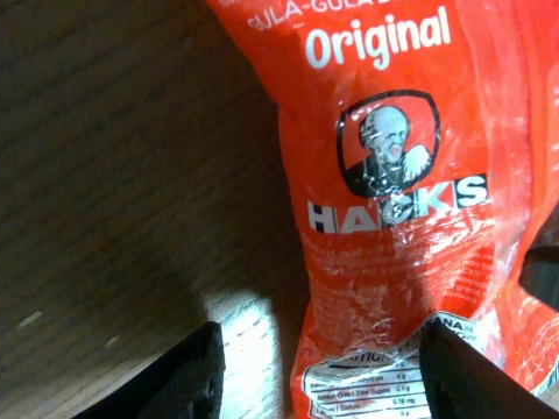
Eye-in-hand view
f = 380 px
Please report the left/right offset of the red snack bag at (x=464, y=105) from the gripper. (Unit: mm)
right: 27 millimetres
